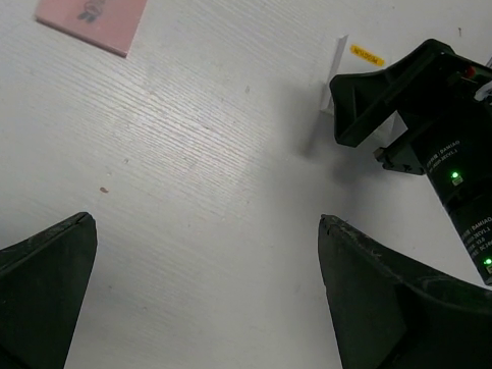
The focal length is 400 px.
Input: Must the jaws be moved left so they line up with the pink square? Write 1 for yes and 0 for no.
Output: 1
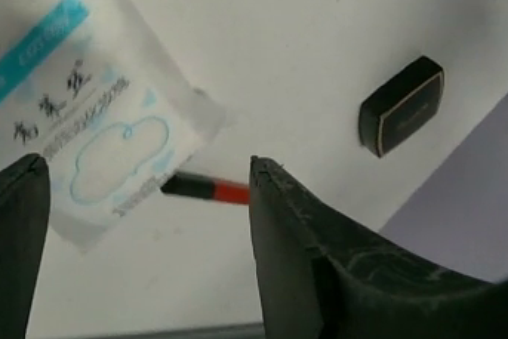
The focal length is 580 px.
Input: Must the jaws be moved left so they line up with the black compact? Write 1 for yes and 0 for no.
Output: 0
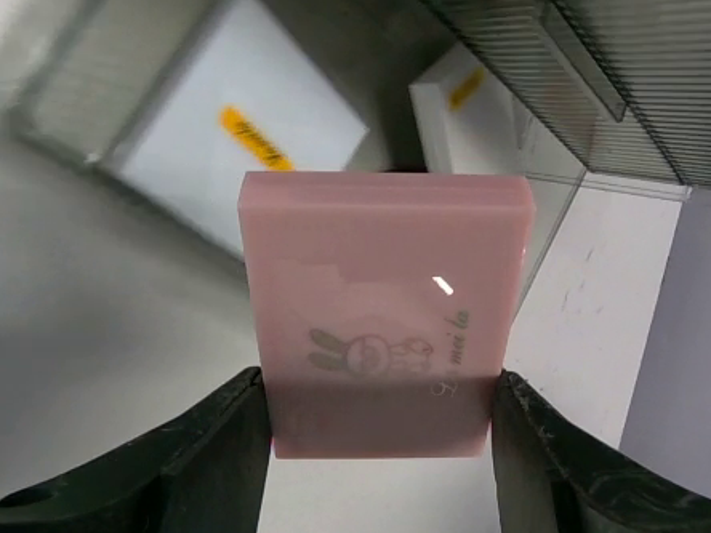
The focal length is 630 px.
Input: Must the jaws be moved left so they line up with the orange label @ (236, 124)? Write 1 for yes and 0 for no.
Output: 1
